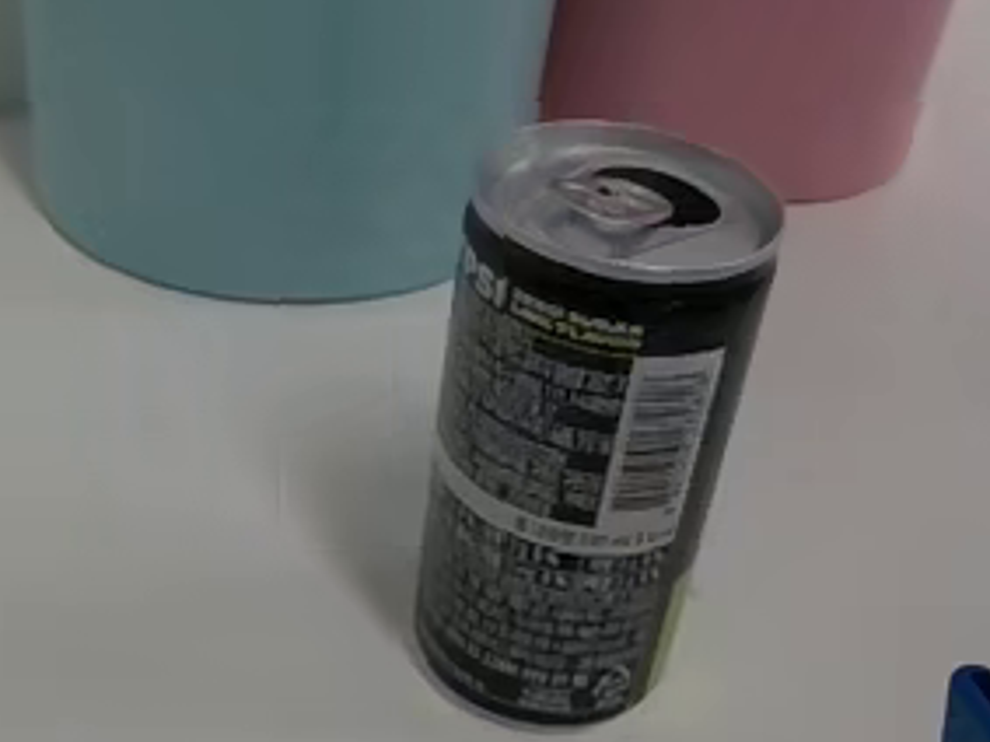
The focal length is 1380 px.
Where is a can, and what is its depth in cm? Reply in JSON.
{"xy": [603, 337], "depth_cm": 21.2}
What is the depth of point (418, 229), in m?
0.376
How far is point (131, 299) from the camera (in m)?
0.376
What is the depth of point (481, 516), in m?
0.239
